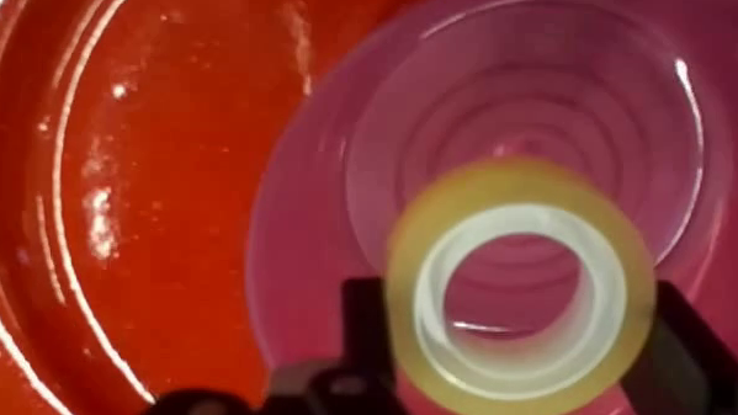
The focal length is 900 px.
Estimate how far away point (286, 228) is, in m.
0.21
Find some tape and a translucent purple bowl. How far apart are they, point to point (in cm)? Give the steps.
Tape: at (503, 379), depth: about 16.3 cm
Translucent purple bowl: at (619, 65), depth: about 18.9 cm
Gap in the image plane: about 6.8 cm
Depth gap = 18.9 - 16.3 = 2.6 cm
Straight-line distance = sqrt(gap in the image plane^2 + depth gap^2) = sqrt(6.8^2 + 2.6^2) = 7.3 cm
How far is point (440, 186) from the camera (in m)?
0.16
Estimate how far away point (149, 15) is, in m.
0.19
